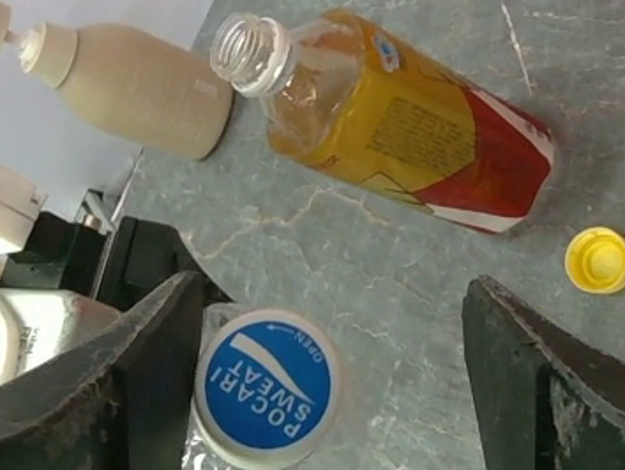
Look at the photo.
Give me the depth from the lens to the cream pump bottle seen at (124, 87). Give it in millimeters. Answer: 535 mm
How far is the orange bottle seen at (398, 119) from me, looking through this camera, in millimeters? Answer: 285 mm
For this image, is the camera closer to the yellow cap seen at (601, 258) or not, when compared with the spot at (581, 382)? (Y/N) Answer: N
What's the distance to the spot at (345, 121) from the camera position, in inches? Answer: 10.8 in
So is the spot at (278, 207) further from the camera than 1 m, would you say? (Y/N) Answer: N
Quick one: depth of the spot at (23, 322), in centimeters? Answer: 15.2 cm
